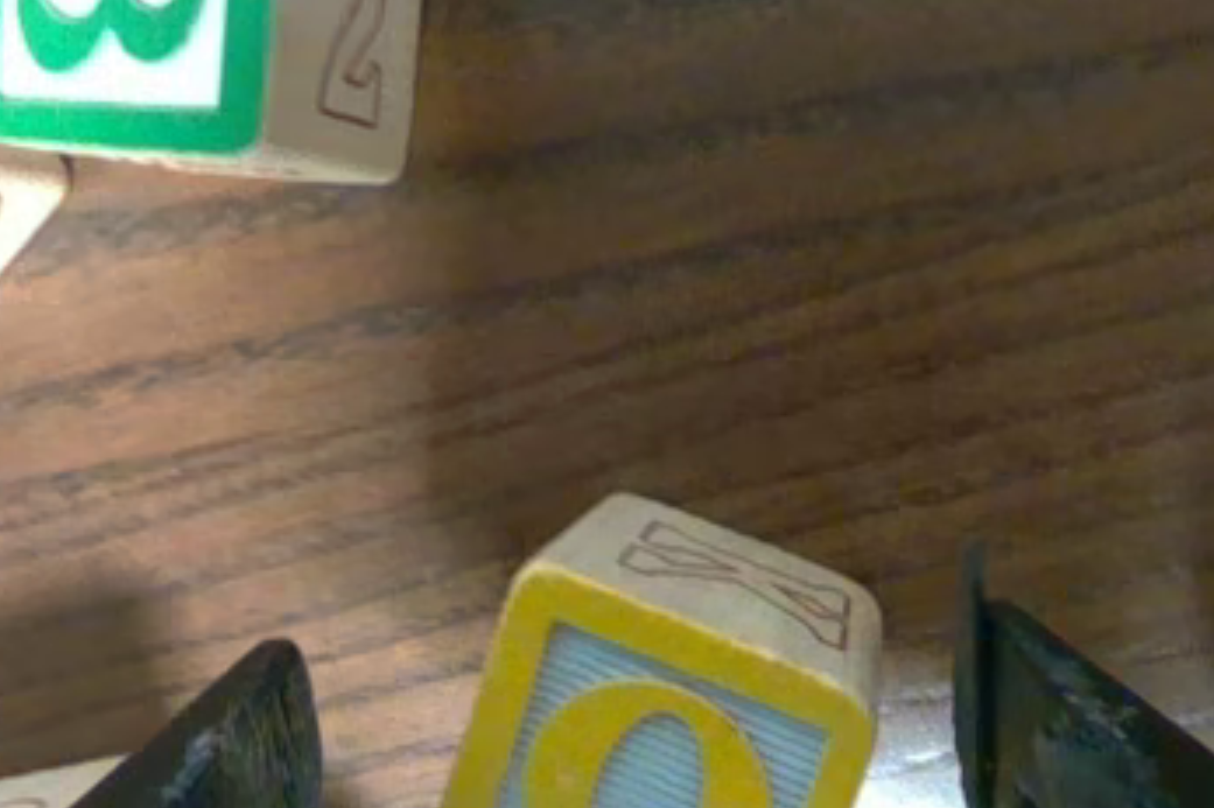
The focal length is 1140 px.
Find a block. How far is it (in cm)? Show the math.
Position in the image: (662, 760)
Edge pixels: (483, 683), (848, 805)
Apparent span = sqrt((848 - 483)^2 + (805 - 683)^2) = 385 px
True span ≈ 2.9 cm
Depth = focal length * true span / apparent span = 1140 * 2.9 / 385 = 8.6 cm
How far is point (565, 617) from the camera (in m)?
0.09
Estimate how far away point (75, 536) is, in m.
0.13
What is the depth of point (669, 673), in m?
0.09
